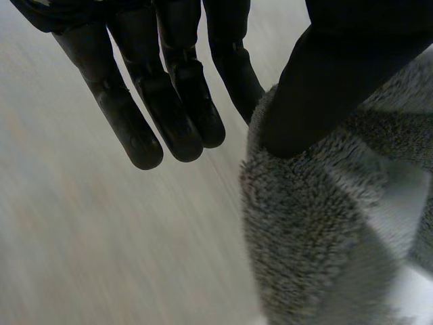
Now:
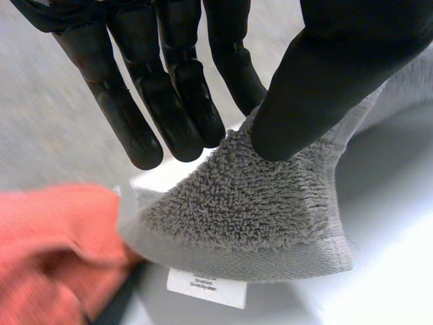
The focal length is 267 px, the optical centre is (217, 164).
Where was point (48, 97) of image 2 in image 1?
[125, 266]
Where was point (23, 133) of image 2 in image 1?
[99, 308]
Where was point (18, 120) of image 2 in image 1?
[96, 294]
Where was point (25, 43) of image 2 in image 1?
[110, 218]
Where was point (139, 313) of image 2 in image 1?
out of view
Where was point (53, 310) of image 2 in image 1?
out of view
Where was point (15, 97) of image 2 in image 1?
[96, 270]
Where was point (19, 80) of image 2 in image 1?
[101, 253]
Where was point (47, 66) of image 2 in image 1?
[127, 236]
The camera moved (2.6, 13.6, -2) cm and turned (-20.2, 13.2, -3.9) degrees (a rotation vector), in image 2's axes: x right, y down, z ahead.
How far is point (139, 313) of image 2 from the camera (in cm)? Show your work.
Match in image 1: out of view, so can't triangulate
Estimated depth ≈ 22.4 cm
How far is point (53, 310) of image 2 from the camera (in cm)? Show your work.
Match in image 1: out of view, so can't triangulate
Estimated depth ≈ 20.9 cm
